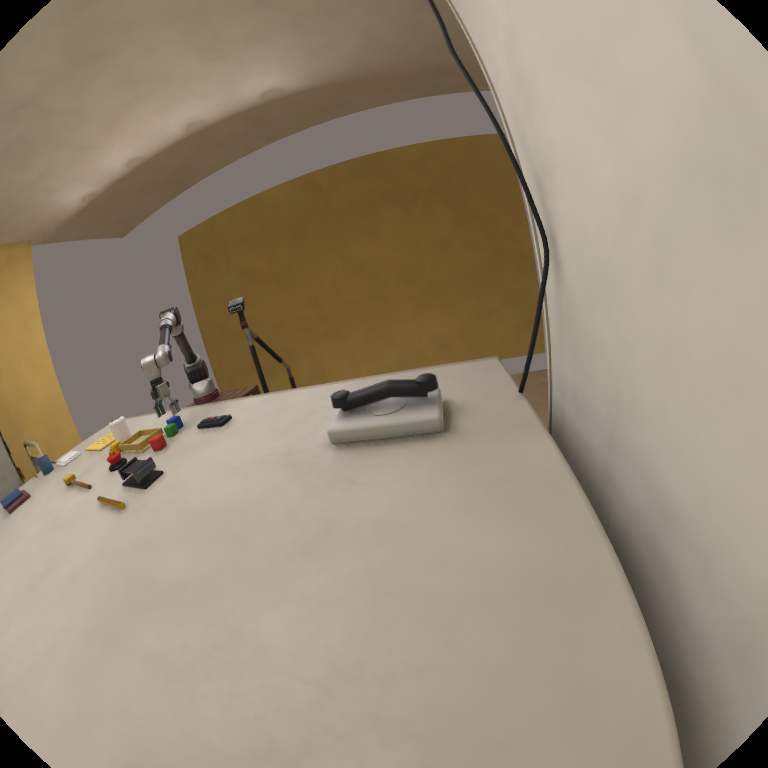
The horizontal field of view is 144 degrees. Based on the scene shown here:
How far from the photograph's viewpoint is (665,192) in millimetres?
216

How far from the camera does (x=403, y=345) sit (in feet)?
13.086

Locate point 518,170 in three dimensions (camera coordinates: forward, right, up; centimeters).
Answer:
(59.5, 34.2, 54.3)

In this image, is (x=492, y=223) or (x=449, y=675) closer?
(x=449, y=675)

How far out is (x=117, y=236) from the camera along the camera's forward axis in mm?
2591

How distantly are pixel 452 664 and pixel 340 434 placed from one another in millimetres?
599

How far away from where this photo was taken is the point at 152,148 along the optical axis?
4.694ft

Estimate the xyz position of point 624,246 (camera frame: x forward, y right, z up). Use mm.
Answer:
(358, 395, 226)

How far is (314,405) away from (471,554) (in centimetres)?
84.2

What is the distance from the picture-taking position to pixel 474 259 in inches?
136.01

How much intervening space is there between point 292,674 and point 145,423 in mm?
1788

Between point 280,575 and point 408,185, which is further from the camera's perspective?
point 408,185

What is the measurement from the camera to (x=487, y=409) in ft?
2.589

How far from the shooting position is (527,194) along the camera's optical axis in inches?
24.24

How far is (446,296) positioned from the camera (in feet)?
12.064

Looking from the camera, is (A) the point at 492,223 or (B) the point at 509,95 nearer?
(B) the point at 509,95

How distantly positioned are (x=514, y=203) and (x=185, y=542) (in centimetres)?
419.6

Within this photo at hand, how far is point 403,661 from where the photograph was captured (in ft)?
0.810

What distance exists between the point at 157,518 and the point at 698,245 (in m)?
1.132

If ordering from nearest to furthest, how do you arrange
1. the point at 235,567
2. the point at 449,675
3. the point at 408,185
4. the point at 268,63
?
the point at 449,675 < the point at 235,567 < the point at 268,63 < the point at 408,185

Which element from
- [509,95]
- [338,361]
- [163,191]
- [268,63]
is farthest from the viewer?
[338,361]

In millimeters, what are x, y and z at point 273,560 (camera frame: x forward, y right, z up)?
(435, -187, -298)

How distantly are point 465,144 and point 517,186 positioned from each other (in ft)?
2.760
